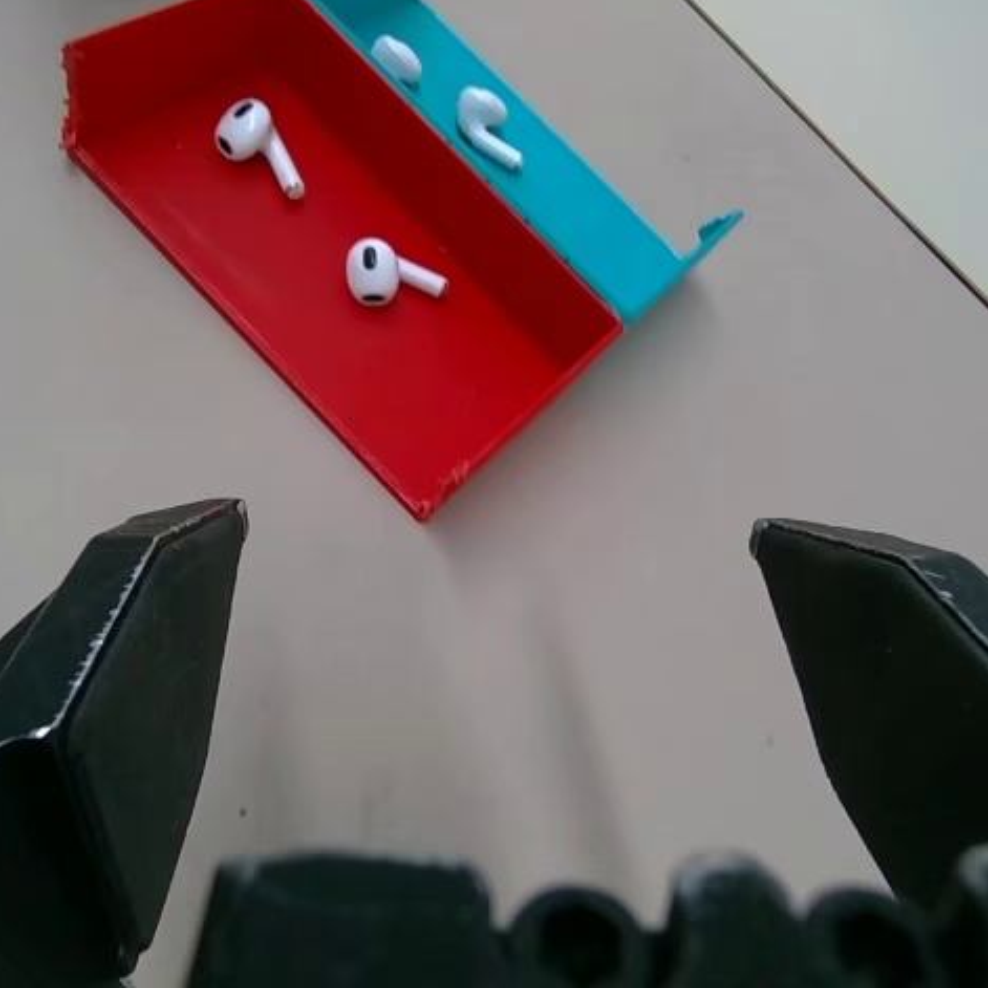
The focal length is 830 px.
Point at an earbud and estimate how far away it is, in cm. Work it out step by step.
Position in the image: (481, 108)
Edges: (473, 87), (497, 162)
Size in the image = √((497 − 473)² + (162 − 87)²) = 79 px
Actual size ≈ 2.6 cm
Distance = focal length × actual size / size in the image = 830 × 2.6 / 79 = 27.3 cm
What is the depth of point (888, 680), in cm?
7.6
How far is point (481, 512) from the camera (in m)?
0.24
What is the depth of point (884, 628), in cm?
7.6
